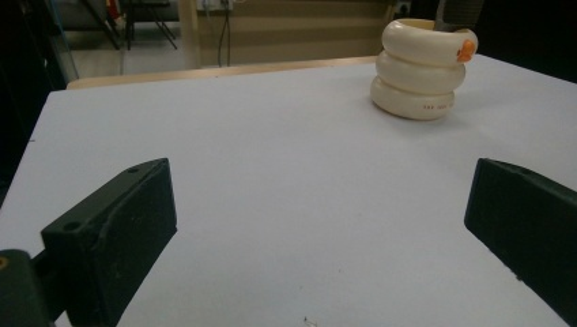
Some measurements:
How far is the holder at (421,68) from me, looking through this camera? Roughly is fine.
32 centimeters
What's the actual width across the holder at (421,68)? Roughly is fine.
10 centimeters
